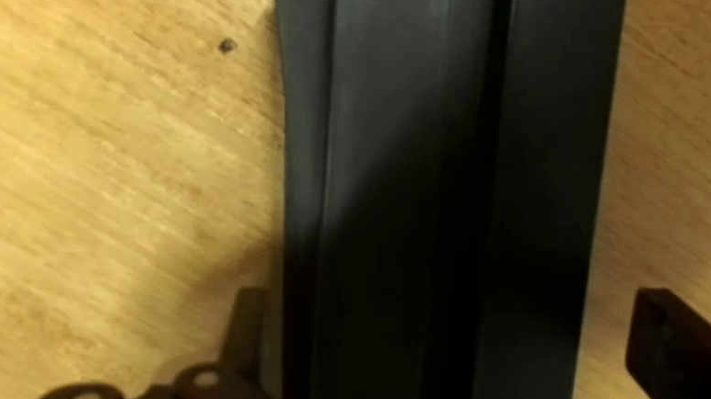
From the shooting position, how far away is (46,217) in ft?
0.607

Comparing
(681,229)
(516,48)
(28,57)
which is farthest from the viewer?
(681,229)

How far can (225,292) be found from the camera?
0.637 feet

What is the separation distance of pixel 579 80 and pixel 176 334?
128 millimetres

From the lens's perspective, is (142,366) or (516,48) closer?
(516,48)

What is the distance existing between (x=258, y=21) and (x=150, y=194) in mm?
56

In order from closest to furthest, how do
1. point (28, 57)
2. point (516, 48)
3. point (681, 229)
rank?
1. point (516, 48)
2. point (28, 57)
3. point (681, 229)

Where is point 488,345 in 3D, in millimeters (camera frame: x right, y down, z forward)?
(31, 34, 158)

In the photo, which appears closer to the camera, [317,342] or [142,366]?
[317,342]

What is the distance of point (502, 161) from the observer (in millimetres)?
149

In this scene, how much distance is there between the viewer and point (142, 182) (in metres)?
0.186

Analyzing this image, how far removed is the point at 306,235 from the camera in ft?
0.562

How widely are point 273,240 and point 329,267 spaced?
0.152ft

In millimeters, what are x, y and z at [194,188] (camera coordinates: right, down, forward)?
(-45, -3, 188)

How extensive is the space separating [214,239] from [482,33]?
0.305 feet

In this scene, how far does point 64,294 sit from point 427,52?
0.123m

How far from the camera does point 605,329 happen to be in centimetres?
20.9

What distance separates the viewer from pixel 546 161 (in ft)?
0.494

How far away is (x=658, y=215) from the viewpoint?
204 millimetres

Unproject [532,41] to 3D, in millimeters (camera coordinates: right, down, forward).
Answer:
(37, -33, 145)

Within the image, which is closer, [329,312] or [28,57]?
[329,312]

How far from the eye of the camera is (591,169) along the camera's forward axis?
0.153m

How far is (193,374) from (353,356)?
5.1cm
